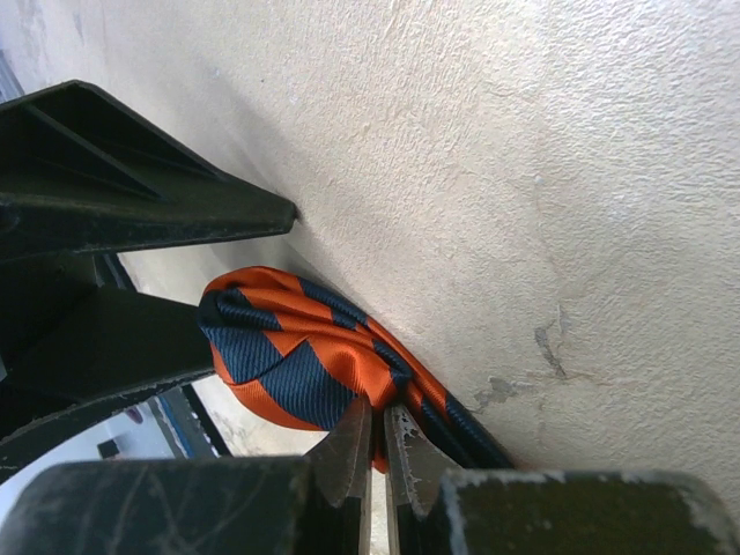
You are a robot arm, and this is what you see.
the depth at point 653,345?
Its depth is about 8.6 cm.
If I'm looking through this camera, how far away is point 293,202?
The depth is 16.9 cm.
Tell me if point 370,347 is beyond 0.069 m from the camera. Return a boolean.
True
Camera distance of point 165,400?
40.8 cm, roughly.
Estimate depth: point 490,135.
I'd say 10.0 cm.
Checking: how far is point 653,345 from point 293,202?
Somewhere around 11.8 cm.
